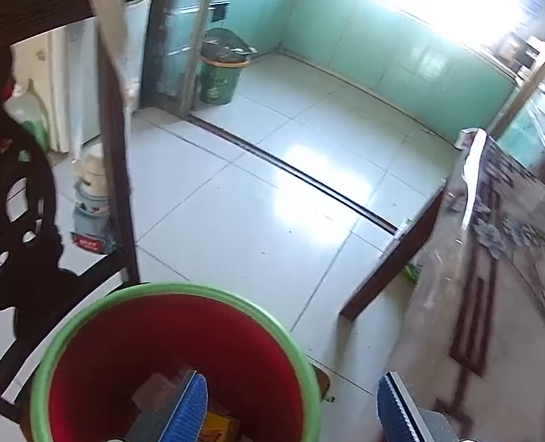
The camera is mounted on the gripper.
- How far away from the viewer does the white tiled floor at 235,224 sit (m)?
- The camera is 1.32 meters from the white tiled floor at 235,224.
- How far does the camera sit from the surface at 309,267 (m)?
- The camera is 1.27 meters from the surface at 309,267.
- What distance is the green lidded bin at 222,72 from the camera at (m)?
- It's about 1.74 meters away.
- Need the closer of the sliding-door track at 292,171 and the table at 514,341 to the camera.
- The closer one is the table.
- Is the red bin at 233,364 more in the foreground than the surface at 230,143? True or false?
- True.
